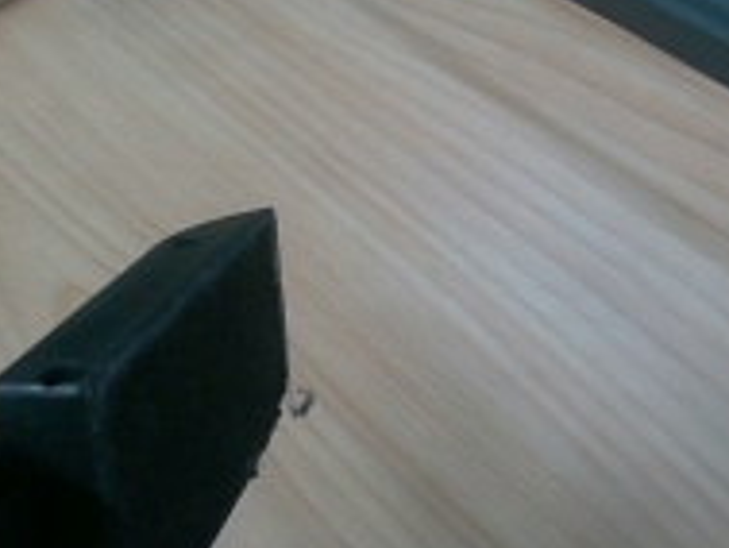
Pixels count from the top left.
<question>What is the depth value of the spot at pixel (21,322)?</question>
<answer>~19.3 centimeters</answer>
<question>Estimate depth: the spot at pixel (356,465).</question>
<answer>~15.7 centimeters</answer>
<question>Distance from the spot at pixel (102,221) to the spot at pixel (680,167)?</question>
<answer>~13.1 centimeters</answer>
